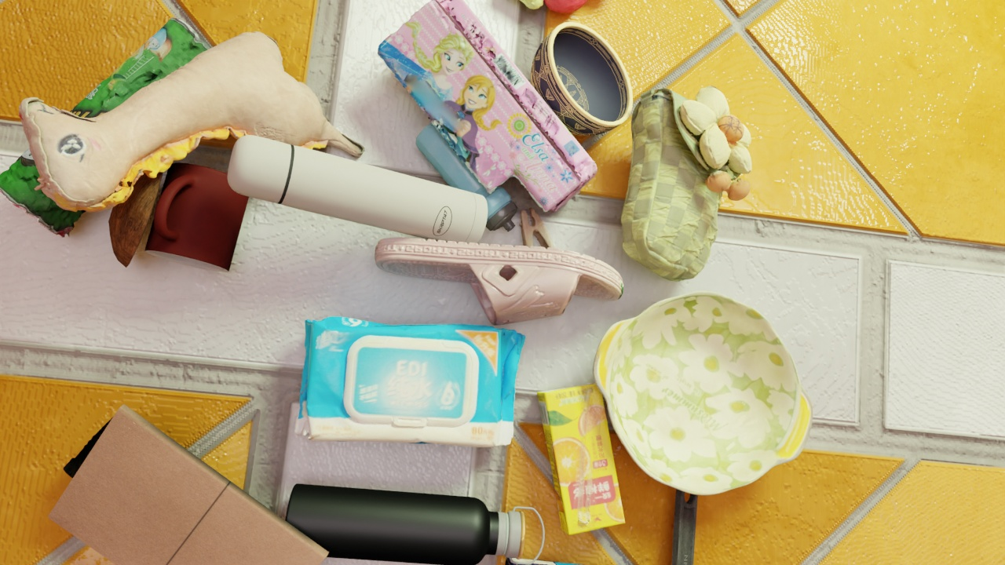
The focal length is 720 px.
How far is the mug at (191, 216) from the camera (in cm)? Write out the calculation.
Opposite edges: (210, 167), (188, 258)
Physical span across the view ~ 8.4 cm
Span in the image = sqrt((210 - 188)**2 + (258 - 167)**2) = 94 px
Distance from the camera = focal length * physical span / span in the image = 720 * 8.4 / 94 = 64.3 cm
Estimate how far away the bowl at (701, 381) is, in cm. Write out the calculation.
Opposite edges: (656, 302), (748, 484)
Physical span across the view ~ 19.9 cm
Span in the image = sqrt((748 - 656)**2 + (484 - 302)**2) = 204 px
Distance from the camera = focal length * physical span / span in the image = 720 * 19.9 / 204 = 70.2 cm
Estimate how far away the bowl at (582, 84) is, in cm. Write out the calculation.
Opposite edges: (547, 36), (620, 124)
Physical span across the view ~ 11.6 cm
Span in the image = sqrt((620 - 547)**2 + (124 - 36)**2) = 114 px
Distance from the camera = focal length * physical span / span in the image = 720 * 11.6 / 114 = 73.3 cm
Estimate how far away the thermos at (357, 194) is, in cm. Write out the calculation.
Opposite edges: (229, 161), (485, 223)
Physical span across the view ~ 23.2 cm
Span in the image = sqrt((485 - 229)**2 + (223 - 161)**2) = 263 px
Distance from the camera = focal length * physical span / span in the image = 720 * 23.2 / 263 = 63.5 cm
